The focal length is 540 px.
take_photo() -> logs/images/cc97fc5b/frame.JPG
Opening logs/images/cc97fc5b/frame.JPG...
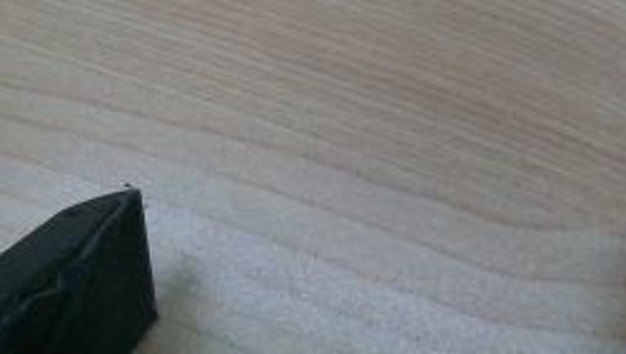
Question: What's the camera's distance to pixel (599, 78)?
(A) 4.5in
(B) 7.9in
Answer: (A)

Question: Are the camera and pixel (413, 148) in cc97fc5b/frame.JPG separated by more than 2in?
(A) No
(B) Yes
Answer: (B)

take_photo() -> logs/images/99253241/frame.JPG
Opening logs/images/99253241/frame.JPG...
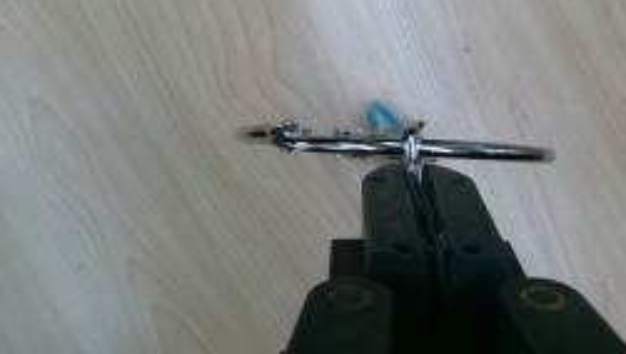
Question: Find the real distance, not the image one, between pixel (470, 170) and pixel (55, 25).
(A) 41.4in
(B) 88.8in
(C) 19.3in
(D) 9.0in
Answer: (D)

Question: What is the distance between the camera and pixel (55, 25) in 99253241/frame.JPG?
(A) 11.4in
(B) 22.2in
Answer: (A)

